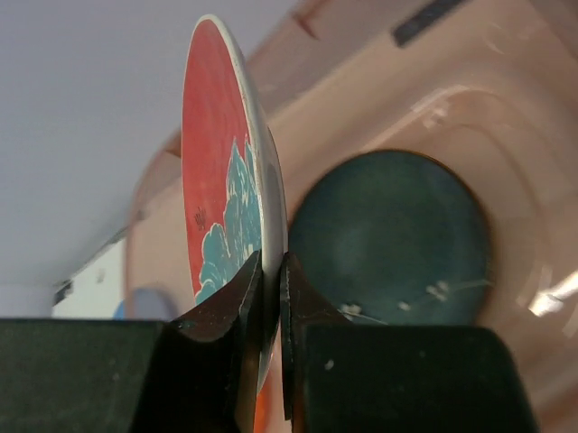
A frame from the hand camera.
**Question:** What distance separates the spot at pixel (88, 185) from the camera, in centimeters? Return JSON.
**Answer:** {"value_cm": 61.9}

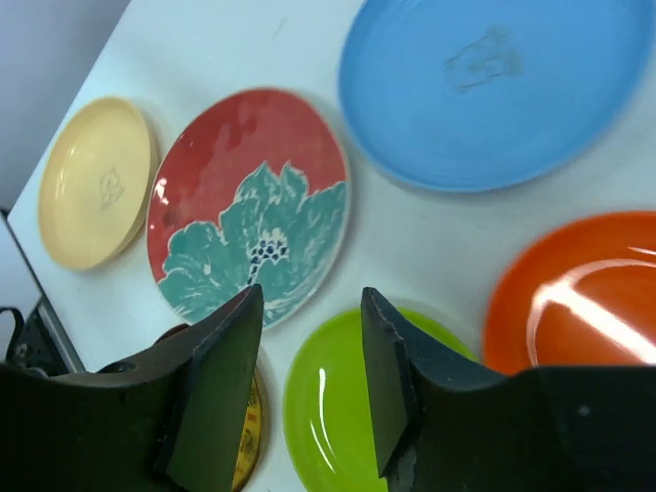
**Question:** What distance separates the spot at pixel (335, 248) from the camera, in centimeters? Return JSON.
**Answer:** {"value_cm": 29.0}

